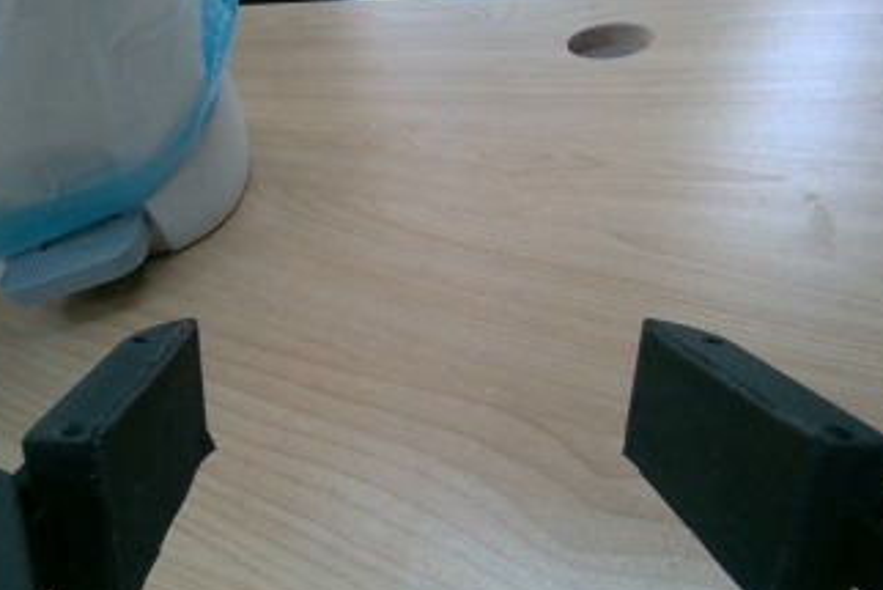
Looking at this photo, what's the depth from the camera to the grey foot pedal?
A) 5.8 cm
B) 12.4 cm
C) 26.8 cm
C)

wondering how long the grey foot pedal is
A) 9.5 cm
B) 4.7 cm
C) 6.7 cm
C)

